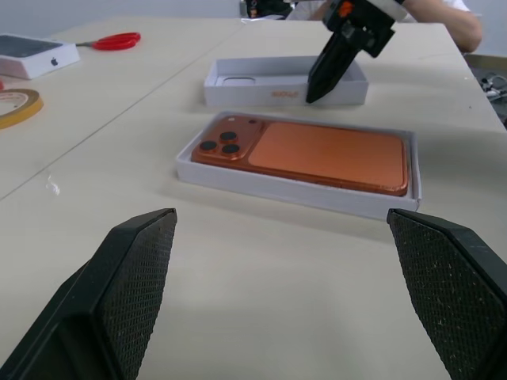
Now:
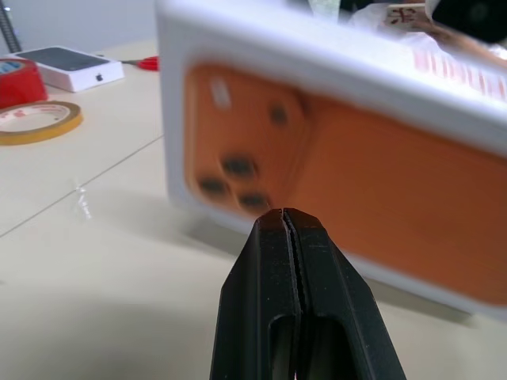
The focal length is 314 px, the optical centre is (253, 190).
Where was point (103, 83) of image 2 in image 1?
[59, 67]
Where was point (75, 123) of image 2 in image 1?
[36, 109]
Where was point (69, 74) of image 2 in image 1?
[21, 60]
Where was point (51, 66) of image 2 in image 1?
[2, 55]
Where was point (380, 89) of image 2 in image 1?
moved
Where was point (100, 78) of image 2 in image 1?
[55, 63]
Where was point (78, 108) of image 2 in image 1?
[36, 93]
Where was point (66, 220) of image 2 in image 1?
[39, 196]
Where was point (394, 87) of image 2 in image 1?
moved
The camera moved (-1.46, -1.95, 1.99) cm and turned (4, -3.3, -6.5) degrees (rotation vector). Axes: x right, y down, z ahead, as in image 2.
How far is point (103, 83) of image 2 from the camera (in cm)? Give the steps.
Match in image 1: (59, 67)
Lens distortion: small
With the camera's turn undone = (59, 67) rotated by (-4, 3.3, 6.5) degrees = (101, 76)
Parallax in y = 76 − 83 = -7 px, too small to triangulate
Estimated depth ≈ 50.8 cm
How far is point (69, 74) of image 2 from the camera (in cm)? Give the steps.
Match in image 1: (21, 60)
Lens distortion: small
With the camera's turn undone = (21, 60) rotated by (-4, 3.3, 6.5) degrees = (67, 67)
Parallax in y = 67 − 74 = -7 px, too small to triangulate
Estimated depth ≈ 46.3 cm
